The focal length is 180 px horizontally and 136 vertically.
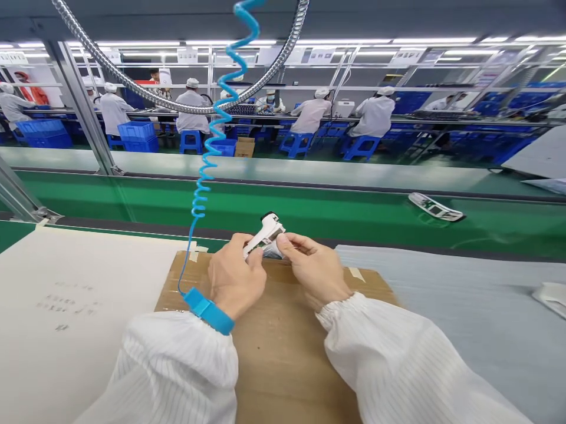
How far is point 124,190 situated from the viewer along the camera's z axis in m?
0.615

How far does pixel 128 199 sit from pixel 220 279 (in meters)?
0.767

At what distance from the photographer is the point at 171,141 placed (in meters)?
4.285

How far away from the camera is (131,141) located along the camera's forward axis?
2.437 metres

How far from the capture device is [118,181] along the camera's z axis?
1.862 ft

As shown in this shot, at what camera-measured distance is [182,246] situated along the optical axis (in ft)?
1.092

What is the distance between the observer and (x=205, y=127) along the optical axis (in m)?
2.882

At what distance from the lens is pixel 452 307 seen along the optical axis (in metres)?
0.412

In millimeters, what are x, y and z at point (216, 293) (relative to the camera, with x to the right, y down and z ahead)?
(-76, 132, 212)

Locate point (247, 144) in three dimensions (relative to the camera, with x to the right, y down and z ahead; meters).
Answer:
(-0.507, -1.341, 2.789)

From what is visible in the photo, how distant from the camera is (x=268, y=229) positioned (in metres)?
0.298

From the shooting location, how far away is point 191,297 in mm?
184

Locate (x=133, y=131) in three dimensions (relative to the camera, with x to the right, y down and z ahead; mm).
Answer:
(-2315, -1783, 2314)
